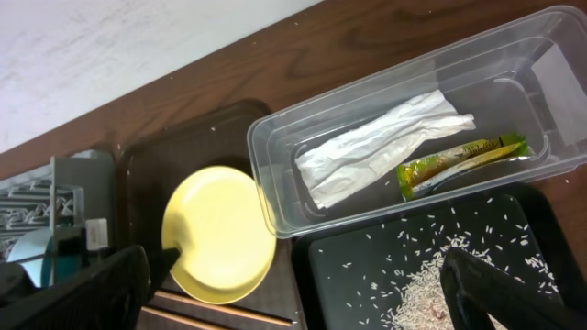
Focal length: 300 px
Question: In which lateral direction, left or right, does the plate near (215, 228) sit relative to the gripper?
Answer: For the plate near (215, 228), it's left.

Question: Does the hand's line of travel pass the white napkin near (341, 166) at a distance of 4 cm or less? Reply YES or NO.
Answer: NO

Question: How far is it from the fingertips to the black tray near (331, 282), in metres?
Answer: Distance is 0.305 m.

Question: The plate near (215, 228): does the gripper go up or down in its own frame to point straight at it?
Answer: You'd move down.

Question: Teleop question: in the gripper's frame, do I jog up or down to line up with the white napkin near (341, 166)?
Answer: You'd move down.

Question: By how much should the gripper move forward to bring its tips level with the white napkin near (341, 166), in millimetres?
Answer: That'd be 269 mm.

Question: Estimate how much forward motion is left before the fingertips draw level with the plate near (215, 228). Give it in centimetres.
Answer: Around 28.7 cm to go.

